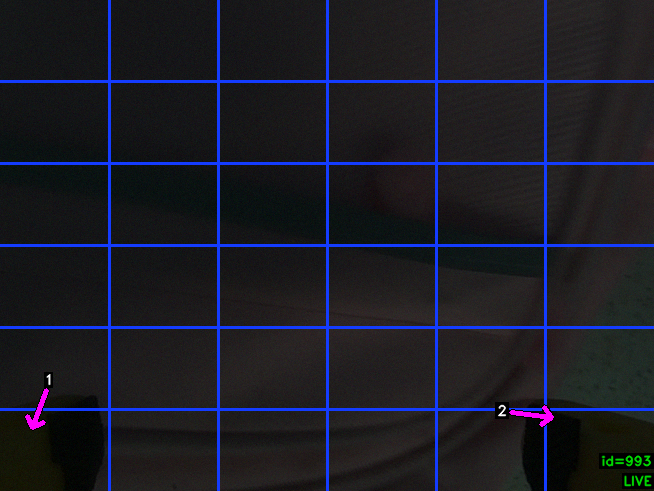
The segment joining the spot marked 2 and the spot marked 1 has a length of 0.081 metres.
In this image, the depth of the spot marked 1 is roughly 0.075 metres.
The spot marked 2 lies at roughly 0.086 metres from the camera.
